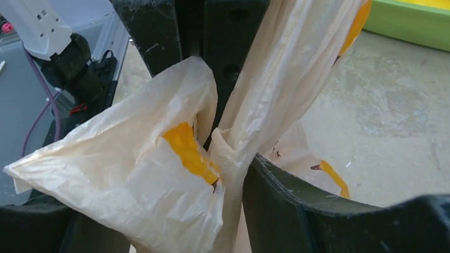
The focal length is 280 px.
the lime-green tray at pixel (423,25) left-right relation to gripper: right
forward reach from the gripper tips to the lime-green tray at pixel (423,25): 24.1 centimetres
